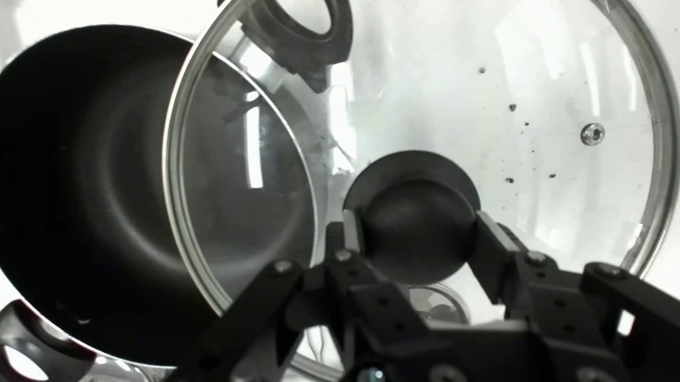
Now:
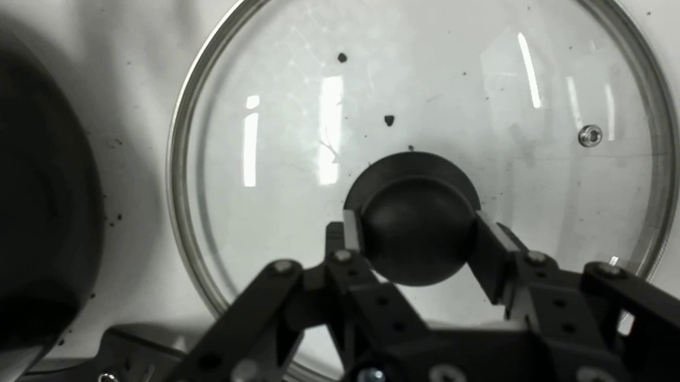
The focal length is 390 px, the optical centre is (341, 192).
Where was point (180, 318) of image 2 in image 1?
hidden
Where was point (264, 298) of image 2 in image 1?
on the gripper
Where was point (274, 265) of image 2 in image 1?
on the gripper
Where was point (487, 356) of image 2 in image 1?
on the gripper
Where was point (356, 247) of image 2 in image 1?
on the gripper
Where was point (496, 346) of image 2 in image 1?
on the gripper
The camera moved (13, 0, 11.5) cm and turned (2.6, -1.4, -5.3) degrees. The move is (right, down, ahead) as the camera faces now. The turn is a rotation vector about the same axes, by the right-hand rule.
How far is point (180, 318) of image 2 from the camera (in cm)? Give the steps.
Same point in image 1: hidden, so can't triangulate
Estimated depth ≈ 24.8 cm
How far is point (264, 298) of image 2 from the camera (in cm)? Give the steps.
Same point in image 1: it moves with the camera, so can't triangulate
Estimated depth ≈ 10.4 cm
